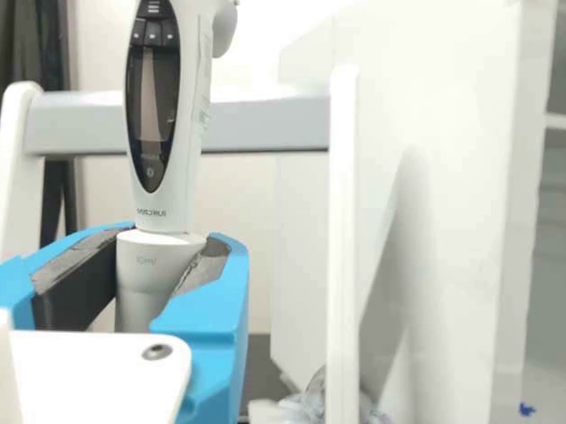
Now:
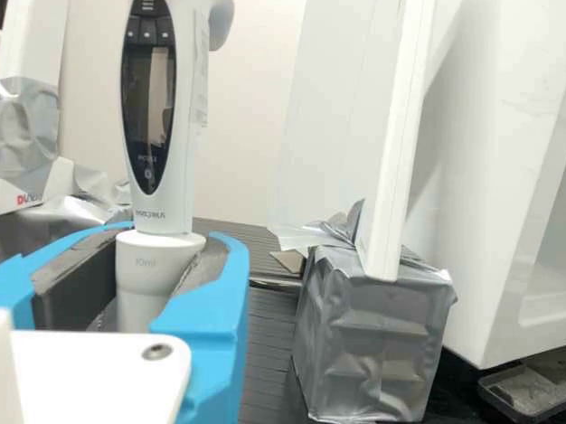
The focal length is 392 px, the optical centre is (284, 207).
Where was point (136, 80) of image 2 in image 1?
moved
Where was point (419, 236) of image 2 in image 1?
[403, 398]
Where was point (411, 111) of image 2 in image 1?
[348, 316]
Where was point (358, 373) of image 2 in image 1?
out of view
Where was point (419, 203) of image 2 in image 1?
[397, 362]
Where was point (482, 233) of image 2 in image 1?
[456, 411]
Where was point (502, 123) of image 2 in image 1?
[452, 297]
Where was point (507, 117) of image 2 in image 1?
[456, 293]
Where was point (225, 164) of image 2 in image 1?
hidden
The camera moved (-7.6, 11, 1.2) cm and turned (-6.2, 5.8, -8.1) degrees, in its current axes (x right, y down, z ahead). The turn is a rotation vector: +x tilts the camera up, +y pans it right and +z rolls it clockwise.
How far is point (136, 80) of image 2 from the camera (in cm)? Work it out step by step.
Same point in image 1: it moved, so can't triangulate
Estimated depth: about 11.1 cm
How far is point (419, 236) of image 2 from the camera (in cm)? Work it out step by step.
Same point in image 1: (403, 398)
Lens distortion: small
With the camera's turn undone = (403, 398) rotated by (6.2, -5.8, 8.1) degrees = (333, 356)
Shift in y = 356 - 236 = 120 px
Pixels from centre = 356 - 207 = 149 px
Depth = (focal length * move down - pixels from centre * move ahead) / shift = (392 * 11 - 149 * 1.2) / 120 = (4312 - 178.8) / 120 = 4133.2 / 120 = 34.4 cm
